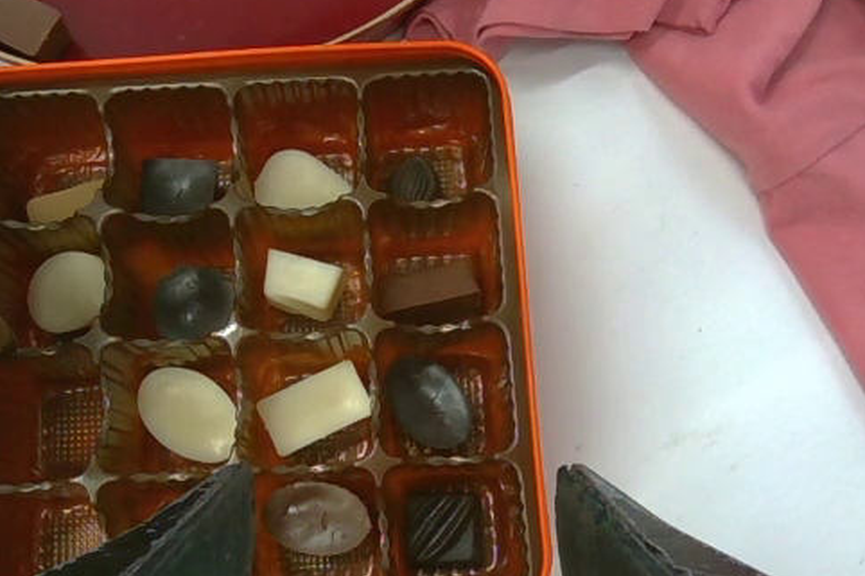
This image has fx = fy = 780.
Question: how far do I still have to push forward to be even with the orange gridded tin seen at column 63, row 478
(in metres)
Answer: 0.060

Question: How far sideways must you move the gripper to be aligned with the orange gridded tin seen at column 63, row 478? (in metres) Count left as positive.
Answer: +0.115

